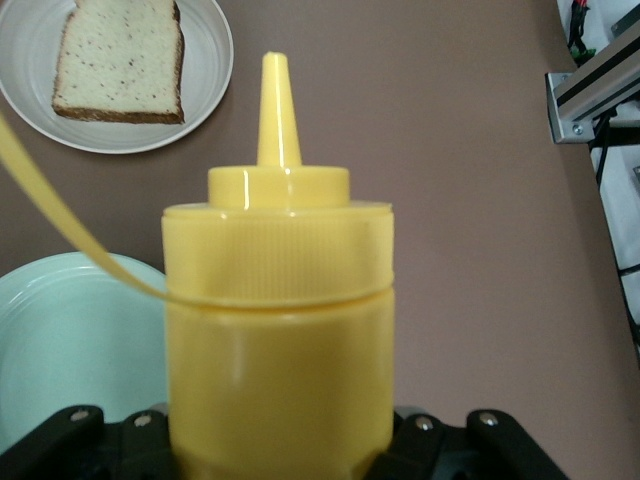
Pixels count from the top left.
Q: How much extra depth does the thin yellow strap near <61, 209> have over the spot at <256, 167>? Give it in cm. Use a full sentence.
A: The thin yellow strap near <61, 209> is more remote from the camera than the spot at <256, 167> by 24.4 centimeters.
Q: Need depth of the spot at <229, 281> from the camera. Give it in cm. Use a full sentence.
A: Measured from the camera, the spot at <229, 281> is 7.8 centimeters away.
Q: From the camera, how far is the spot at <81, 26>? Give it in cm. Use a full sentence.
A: The spot at <81, 26> has a depth from the camera of 35.0 centimeters.
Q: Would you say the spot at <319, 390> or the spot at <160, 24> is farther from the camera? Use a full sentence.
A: In terms of distance to the camera, between the spot at <319, 390> and the spot at <160, 24> the larger belongs to the spot at <160, 24>.
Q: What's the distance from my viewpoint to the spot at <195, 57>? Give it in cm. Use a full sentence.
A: The spot at <195, 57> sits 36.6 centimeters from the camera.
